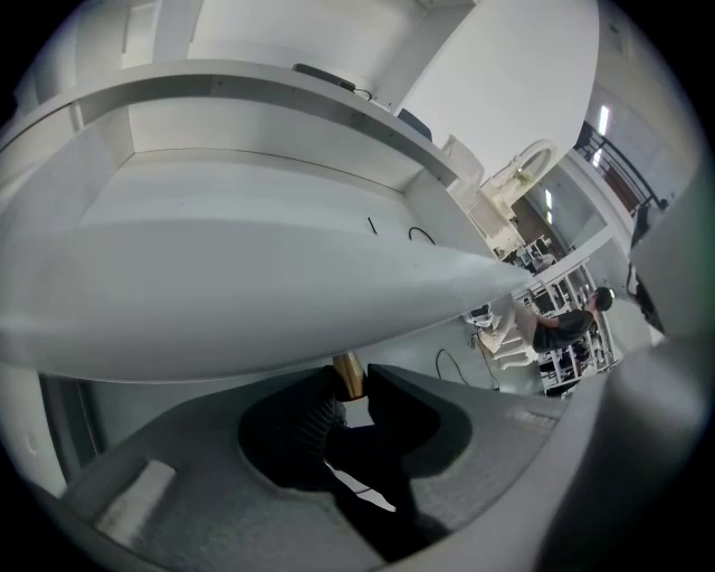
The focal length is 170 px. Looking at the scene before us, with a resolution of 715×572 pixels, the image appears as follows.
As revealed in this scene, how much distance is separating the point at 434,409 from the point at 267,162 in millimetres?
306

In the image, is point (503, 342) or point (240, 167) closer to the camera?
point (240, 167)

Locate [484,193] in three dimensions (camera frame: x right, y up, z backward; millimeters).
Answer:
(977, 675, -996)

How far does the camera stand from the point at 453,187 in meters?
0.302

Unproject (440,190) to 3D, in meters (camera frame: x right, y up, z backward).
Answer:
(0.175, 0.189, -0.295)

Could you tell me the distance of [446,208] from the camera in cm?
29.1

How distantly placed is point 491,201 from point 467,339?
43.72 inches

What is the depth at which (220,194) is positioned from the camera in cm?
14.3

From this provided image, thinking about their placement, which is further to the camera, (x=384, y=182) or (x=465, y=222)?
(x=384, y=182)

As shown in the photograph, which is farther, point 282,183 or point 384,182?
point 384,182

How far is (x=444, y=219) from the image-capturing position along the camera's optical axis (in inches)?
11.71

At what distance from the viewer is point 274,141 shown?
0.188 m

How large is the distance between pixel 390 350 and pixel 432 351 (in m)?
0.360

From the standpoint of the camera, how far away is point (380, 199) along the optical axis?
0.290 meters

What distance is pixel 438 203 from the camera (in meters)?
0.302

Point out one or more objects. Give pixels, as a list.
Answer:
- brass knob (348, 372)

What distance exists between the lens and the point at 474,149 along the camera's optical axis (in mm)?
757

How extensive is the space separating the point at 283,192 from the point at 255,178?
0.143 feet
